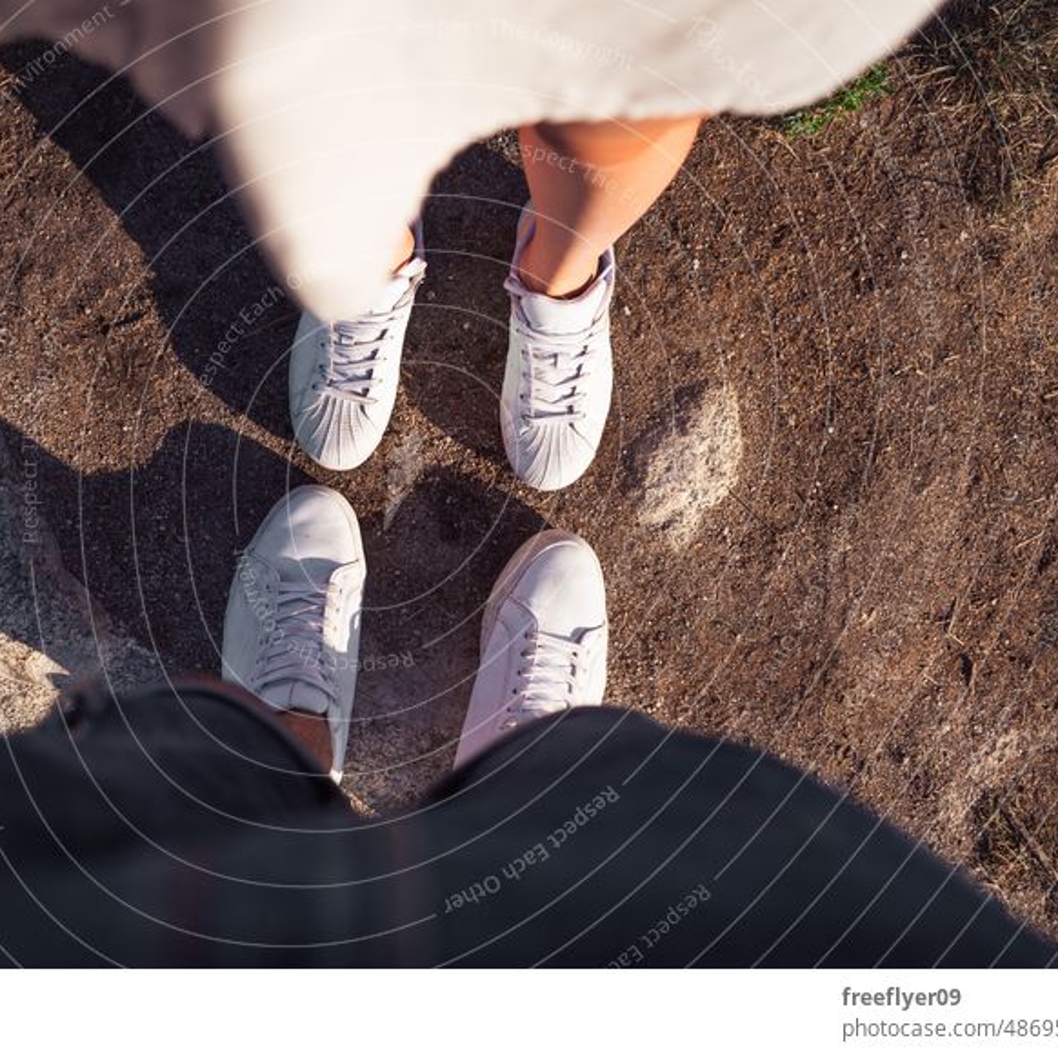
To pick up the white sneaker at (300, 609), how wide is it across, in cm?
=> 11.0 cm
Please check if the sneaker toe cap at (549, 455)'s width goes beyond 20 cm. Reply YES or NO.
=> NO
